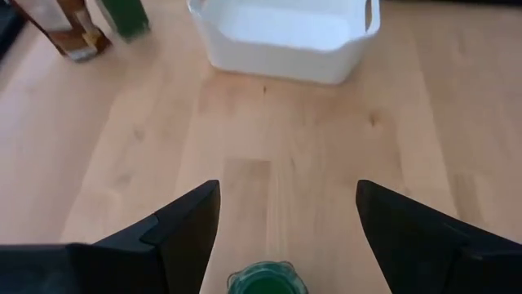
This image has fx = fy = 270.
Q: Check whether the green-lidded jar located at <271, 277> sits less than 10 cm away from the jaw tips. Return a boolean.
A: True
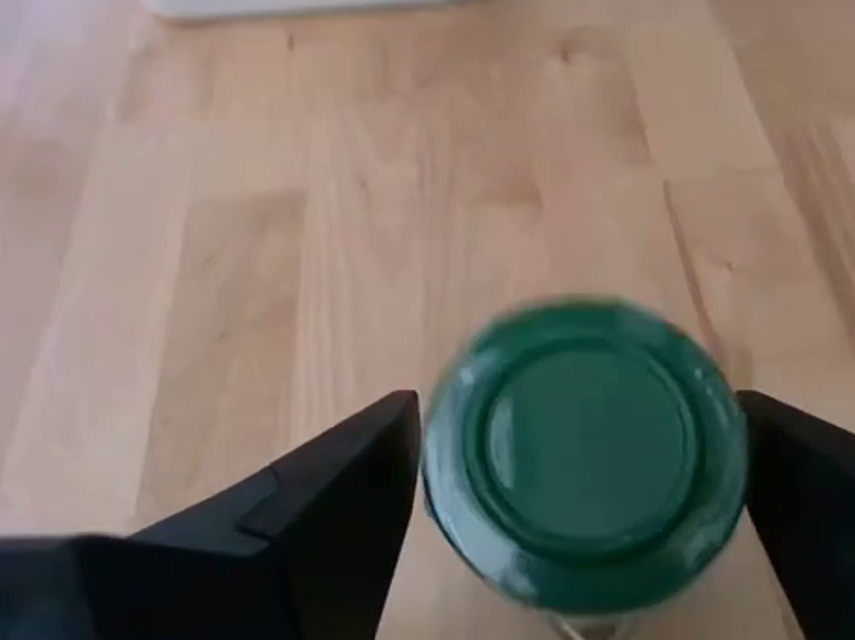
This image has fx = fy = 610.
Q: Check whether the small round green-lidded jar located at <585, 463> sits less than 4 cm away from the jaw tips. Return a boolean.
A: True
